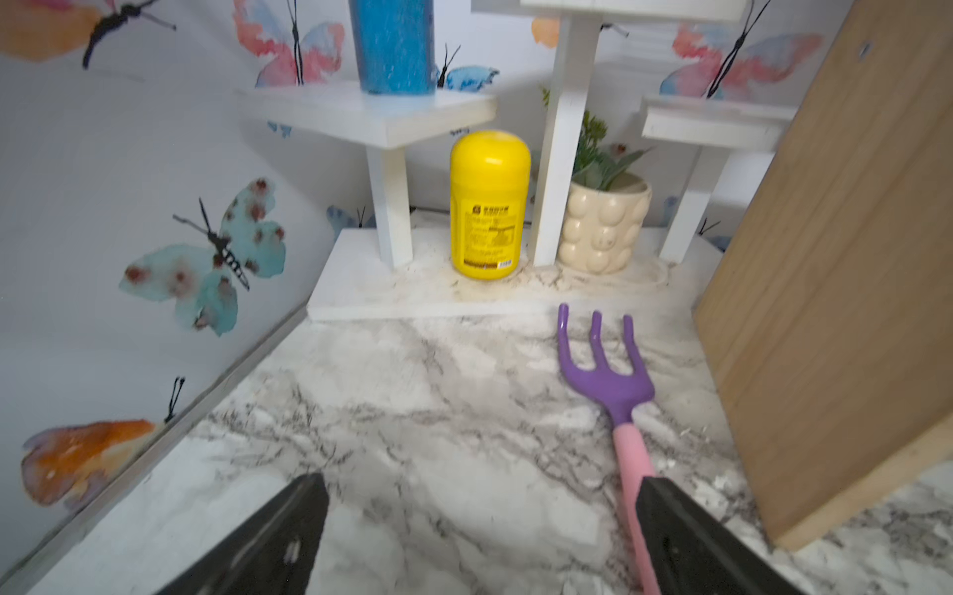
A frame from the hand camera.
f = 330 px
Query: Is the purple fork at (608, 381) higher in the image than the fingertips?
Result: yes
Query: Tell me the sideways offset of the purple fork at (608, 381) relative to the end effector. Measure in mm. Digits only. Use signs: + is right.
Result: 98
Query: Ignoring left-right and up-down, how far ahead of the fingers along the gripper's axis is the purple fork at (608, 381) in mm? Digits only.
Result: 141
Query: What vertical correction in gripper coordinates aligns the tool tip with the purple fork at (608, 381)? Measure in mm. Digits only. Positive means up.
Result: -78
